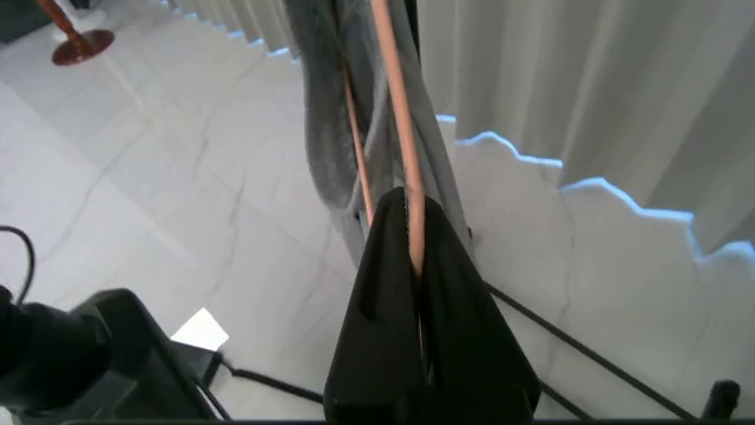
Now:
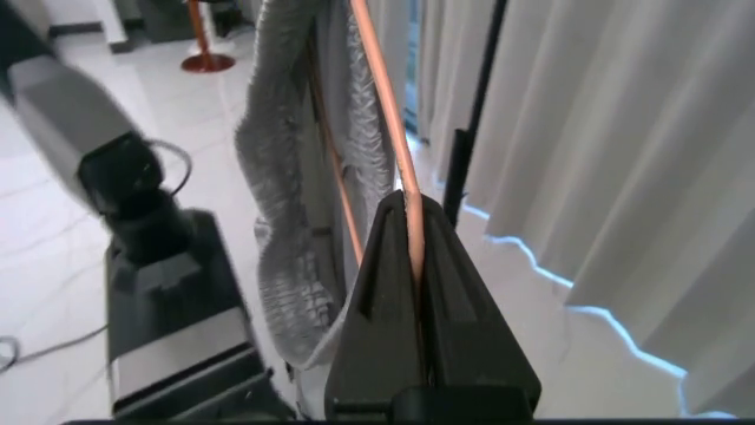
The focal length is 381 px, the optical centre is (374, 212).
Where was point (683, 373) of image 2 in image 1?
[690, 217]
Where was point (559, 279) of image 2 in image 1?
[546, 160]
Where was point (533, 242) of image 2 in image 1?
[508, 134]
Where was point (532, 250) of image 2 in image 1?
[510, 140]
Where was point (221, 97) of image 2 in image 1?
[119, 80]
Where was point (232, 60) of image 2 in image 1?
[110, 34]
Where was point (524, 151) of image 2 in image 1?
[472, 36]
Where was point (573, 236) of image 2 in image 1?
[550, 113]
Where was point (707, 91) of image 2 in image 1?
out of view
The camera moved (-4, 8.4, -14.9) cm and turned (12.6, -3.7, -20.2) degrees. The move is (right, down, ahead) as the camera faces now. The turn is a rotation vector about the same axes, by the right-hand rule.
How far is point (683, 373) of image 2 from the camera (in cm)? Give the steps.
Same point in image 1: (690, 217)
Lens distortion: too large to triangulate
Depth by eye ≈ 110.7 cm
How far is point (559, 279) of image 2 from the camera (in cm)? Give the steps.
Same point in image 1: (546, 160)
Lens distortion: small
With the camera's turn undone = (546, 160) rotated by (-12.6, 3.7, 20.2) degrees = (571, 312)
Shift in y = 312 - 279 = 33 px
Pixels from centre = 312 - 212 = 100 px
Depth = (focal length × move down - pixels from centre × move ahead) / shift = (381 × 8.4 - 100 × (-14.9)) / 33 = (3200.4 - (-1490)) / 33 = 4690.4 / 33 = 142.1 cm
